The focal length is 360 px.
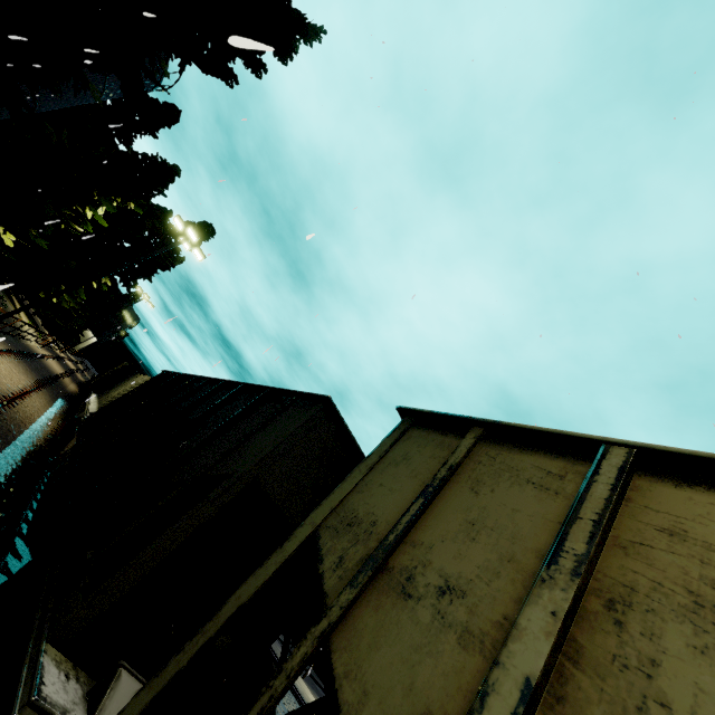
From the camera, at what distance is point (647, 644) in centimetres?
114

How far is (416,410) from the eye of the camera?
281 centimetres

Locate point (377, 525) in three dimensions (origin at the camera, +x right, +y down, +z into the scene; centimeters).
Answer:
(11, 98, 209)

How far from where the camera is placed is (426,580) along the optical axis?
5.46 feet

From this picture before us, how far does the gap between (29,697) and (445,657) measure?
8.57ft

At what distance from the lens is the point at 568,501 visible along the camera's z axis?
5.52 ft

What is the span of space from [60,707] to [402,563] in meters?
2.47

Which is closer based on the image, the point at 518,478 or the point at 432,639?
the point at 432,639

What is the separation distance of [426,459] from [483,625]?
106cm

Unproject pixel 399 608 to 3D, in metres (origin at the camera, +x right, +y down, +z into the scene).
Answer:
(0.19, 1.13, 1.61)

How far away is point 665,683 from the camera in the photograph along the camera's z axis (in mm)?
1055

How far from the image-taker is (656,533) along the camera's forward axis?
4.59 ft

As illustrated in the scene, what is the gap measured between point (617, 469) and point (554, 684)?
0.90m

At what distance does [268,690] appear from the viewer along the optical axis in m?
1.52

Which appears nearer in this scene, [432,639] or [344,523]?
[432,639]

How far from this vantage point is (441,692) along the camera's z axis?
1.28m

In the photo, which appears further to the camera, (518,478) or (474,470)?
(474,470)

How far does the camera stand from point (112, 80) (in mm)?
17766

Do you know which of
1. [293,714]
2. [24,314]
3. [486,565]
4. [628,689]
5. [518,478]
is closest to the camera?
[628,689]

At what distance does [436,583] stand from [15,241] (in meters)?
28.2

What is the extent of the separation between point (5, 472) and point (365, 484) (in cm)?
1034

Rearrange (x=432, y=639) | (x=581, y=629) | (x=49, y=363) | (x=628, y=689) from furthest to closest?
(x=49, y=363)
(x=432, y=639)
(x=581, y=629)
(x=628, y=689)

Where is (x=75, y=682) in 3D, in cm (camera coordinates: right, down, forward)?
(-202, 232, 256)
